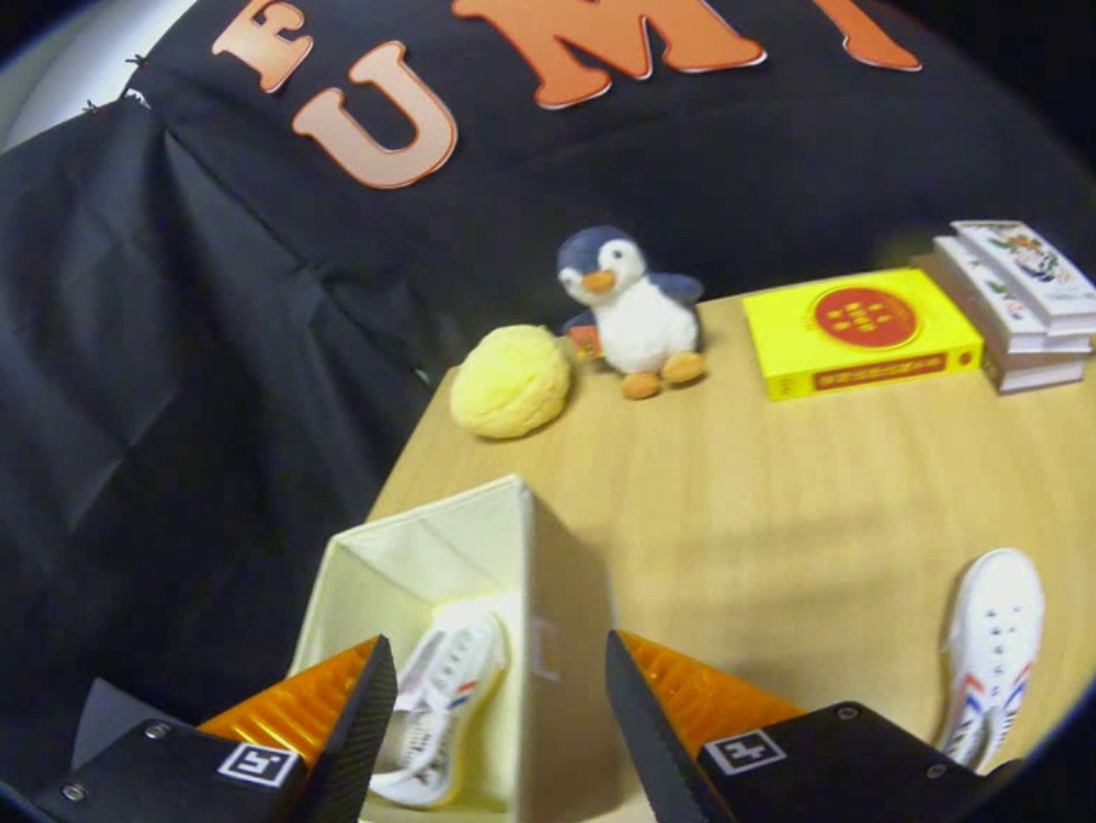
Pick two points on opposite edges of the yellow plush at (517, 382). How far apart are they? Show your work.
Actual size ≈ 14.8 cm
Edge pixels: (453, 382), (569, 382)
Size in pixels = 569 − 453 = 116 px
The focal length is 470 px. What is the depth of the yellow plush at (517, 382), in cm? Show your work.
Depth = focal length × actual size / size in pixels = 470 × 14.8 / 116 = 60.0 cm
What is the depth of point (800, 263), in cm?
56.2
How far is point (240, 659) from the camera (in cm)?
86.2
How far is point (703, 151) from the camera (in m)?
0.486
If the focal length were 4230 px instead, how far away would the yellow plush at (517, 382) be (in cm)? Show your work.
Depth = focal length × actual size / size in pixels = 4230 × 14.8 / 116 = 539.7 cm
